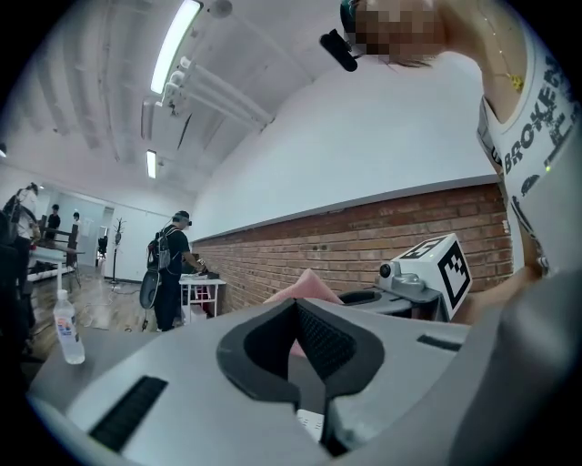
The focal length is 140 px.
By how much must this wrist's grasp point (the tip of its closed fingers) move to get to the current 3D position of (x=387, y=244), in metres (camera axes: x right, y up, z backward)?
(0.505, -0.017, -0.546)

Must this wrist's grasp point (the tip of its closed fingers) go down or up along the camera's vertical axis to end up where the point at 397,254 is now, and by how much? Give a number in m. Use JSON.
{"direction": "down", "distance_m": 0.067}

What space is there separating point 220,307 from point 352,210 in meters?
2.205

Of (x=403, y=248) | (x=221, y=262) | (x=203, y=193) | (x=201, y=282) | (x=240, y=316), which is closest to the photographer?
(x=240, y=316)

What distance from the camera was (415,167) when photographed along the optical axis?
1.613 ft

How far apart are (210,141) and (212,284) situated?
8.749 feet

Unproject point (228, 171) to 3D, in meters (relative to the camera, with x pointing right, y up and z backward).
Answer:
(-1.151, 1.078, -2.236)

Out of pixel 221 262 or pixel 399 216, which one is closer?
pixel 399 216

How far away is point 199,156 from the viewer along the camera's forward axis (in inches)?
102.66

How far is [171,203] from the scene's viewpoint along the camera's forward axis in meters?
3.657

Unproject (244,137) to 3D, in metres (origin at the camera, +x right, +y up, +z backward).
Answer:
(-0.893, 1.724, -2.176)

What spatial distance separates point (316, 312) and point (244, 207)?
1566 mm

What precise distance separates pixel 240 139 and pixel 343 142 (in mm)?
2270

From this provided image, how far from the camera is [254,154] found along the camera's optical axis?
5.427 feet

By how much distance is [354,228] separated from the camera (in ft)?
2.613

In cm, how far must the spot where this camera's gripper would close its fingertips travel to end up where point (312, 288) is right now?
1.5

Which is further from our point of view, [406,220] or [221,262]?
[221,262]

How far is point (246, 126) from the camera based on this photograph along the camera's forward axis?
1564 mm

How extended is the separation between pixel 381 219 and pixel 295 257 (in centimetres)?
66.0

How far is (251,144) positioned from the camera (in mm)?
1818

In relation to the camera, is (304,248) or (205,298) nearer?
(304,248)

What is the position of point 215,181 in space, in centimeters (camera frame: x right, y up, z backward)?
(-168.6, 109.6, -270.6)

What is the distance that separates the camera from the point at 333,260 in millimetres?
852

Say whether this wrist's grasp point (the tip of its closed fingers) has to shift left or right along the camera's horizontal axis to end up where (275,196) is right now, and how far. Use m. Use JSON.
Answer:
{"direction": "left", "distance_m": 0.149}

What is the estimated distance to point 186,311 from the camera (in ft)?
4.875

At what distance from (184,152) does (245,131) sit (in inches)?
66.97

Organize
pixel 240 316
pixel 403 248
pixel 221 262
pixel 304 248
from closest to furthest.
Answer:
1. pixel 240 316
2. pixel 403 248
3. pixel 304 248
4. pixel 221 262
